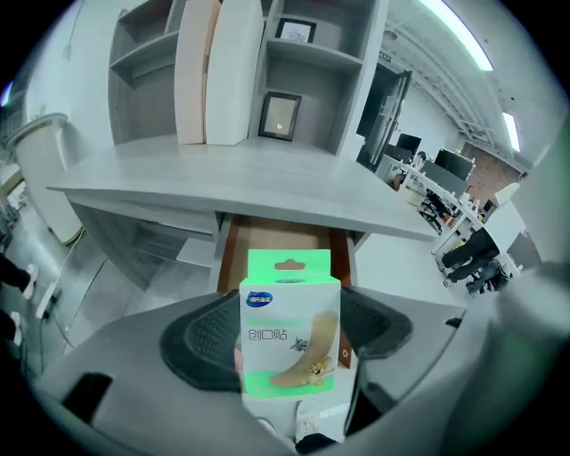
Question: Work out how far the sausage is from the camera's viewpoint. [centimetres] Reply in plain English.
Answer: This photo doesn't show any sausage.

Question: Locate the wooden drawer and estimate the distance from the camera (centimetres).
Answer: column 281, row 239, 24.3 cm

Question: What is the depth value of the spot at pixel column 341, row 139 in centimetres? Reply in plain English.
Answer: Close to 32.8 cm.

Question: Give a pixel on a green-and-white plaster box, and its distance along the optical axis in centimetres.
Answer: column 289, row 297, 8.1 cm

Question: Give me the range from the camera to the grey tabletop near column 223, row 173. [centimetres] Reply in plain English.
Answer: Maybe 13.0 cm.

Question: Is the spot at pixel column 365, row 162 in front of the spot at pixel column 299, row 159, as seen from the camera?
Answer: no

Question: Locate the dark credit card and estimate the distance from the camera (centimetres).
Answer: I don't see a dark credit card.

